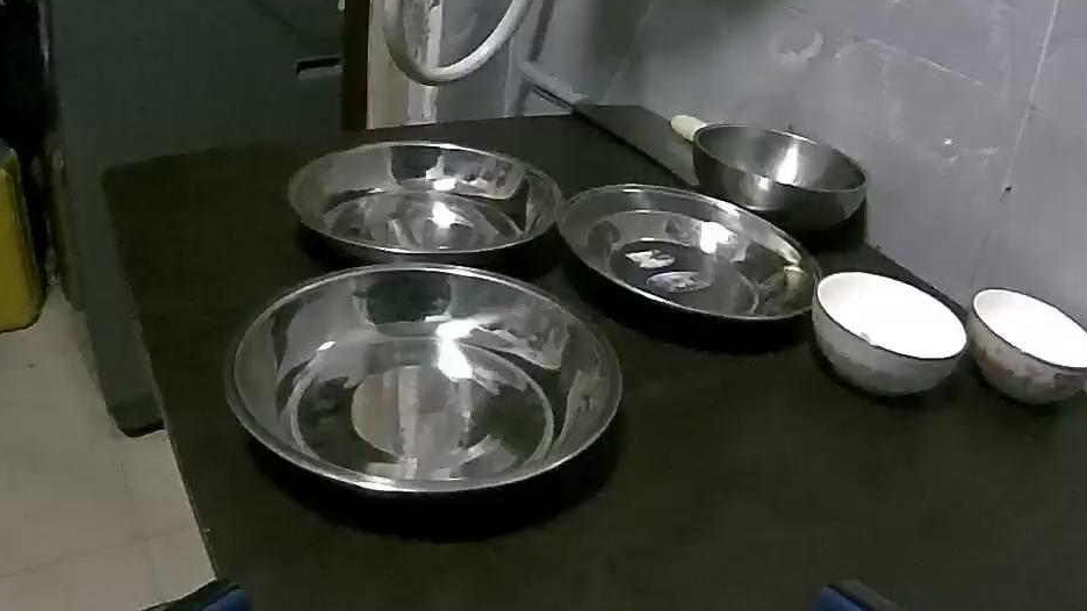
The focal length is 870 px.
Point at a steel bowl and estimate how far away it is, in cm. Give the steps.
Location: (379, 379)
Edges: (228, 380), (620, 380)
Size in pixels = 620 - 228 = 392 px
Real size ~ 16.5 cm
Depth = focal length * real size / size in pixels = 870 * 16.5 / 392 = 36.6 cm
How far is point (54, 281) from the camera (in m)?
1.758
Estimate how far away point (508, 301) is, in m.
0.421
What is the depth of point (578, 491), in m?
0.352
